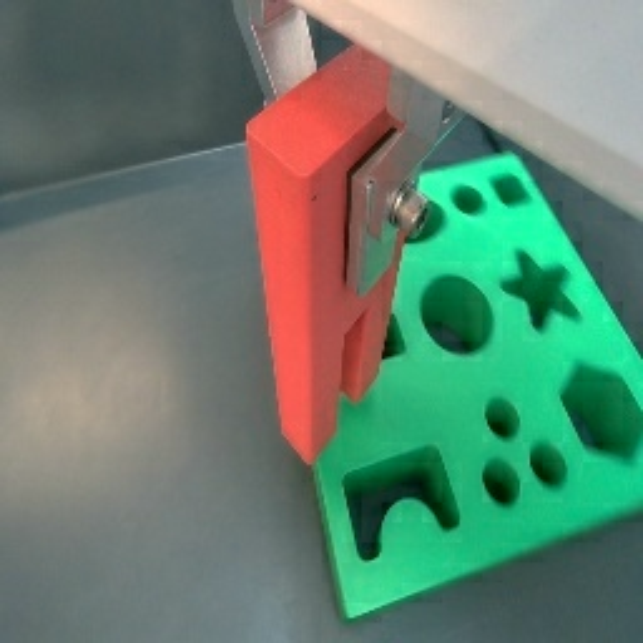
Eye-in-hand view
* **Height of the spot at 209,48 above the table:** 3.1 inches
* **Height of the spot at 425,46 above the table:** 9.7 inches
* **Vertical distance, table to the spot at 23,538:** 0.0 inches
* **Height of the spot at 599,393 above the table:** 1.2 inches
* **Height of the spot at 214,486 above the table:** 0.0 inches
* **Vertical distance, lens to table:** 11.2 inches
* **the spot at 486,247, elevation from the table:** 1.9 inches
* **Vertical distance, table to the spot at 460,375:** 1.9 inches
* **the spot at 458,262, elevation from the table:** 1.9 inches
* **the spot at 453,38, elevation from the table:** 9.7 inches
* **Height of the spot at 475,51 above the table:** 9.7 inches
